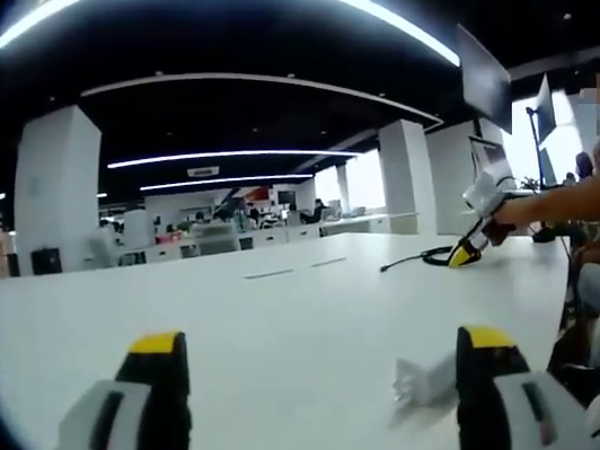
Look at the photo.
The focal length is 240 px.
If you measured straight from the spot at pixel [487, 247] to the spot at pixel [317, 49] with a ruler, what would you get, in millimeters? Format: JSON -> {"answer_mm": 2781}
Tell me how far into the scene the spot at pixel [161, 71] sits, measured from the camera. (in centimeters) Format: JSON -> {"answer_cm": 195.2}
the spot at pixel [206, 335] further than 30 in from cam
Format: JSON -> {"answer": false}
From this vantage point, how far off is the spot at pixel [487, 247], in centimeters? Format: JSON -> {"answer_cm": 49.3}
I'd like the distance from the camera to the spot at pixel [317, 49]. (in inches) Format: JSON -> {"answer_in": 88.1}
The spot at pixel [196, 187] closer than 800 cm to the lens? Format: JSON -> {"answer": true}
